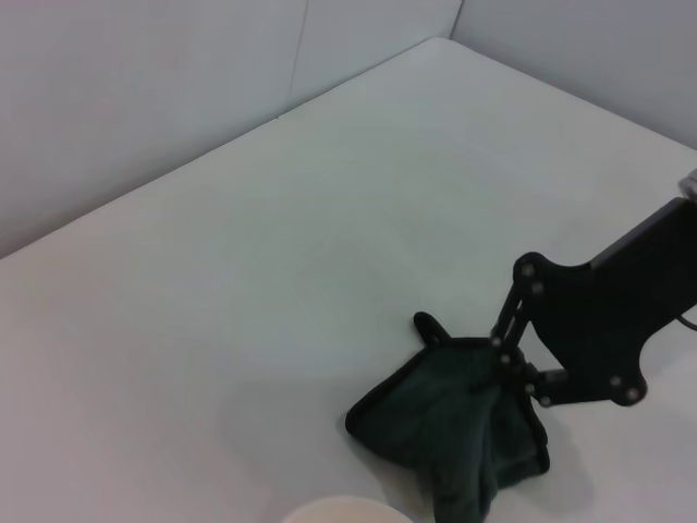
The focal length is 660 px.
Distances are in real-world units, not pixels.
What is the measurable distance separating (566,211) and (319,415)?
36.4 centimetres

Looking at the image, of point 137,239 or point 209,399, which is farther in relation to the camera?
point 137,239

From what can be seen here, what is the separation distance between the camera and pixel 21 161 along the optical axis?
40.1cm

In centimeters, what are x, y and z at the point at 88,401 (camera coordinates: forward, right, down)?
(35.8, -13.5, 7.4)

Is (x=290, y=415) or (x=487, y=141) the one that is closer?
(x=290, y=415)

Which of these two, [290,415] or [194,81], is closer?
[290,415]

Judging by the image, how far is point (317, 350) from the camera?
425 mm

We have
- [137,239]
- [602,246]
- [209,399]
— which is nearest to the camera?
[209,399]

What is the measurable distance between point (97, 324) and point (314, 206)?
20.7 centimetres

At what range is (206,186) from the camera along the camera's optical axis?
52.5cm

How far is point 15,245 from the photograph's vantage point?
43.8 centimetres

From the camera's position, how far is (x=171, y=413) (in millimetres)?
364

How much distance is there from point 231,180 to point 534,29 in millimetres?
528

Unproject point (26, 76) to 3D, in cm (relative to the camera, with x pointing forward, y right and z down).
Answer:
(36.8, -17.3, -10.3)

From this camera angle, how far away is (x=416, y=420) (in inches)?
15.04

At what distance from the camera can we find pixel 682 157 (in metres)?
0.799

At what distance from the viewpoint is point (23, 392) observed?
0.353m

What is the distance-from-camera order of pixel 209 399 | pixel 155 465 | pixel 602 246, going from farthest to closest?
pixel 602 246, pixel 209 399, pixel 155 465

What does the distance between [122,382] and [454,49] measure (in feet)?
2.246

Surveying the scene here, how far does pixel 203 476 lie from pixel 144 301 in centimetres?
12.8

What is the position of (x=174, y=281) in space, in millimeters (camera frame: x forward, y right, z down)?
(440, -110, 12)

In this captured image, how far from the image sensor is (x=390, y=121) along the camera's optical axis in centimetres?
68.8

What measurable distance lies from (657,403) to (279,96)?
40.7 centimetres
